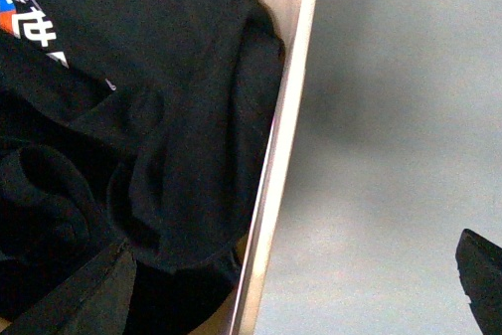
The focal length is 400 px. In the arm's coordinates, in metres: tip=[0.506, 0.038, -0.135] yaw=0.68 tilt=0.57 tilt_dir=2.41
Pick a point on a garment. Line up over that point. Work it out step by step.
Garment: at (113, 110)
Spot straight below the gripper: (287, 195)
Error right in the picture ≈ -0.118 m
Error up in the picture ≈ 0.058 m
Picture right, in the arm's axes = (cos(yaw), sin(yaw)) = (cos(0.68), sin(0.68)) = (0.778, 0.629)
Picture up, in the arm's axes = (-sin(yaw), cos(yaw)) = (-0.629, 0.778)
Move = error right × picture right + error up × picture up = -0.118 × (0.778, 0.629) + 0.058 × (-0.629, 0.778) = (-0.128, -0.029) m
Goal = tip + move = (0.506, 0.038) + (-0.128, -0.029) = (0.378, 0.009) m
Distance to move = √((-0.128)² + (-0.029)²) = 0.131 m
Lined up before the move (within 0.02 m)? 0.131 ≥ 0.02, so no
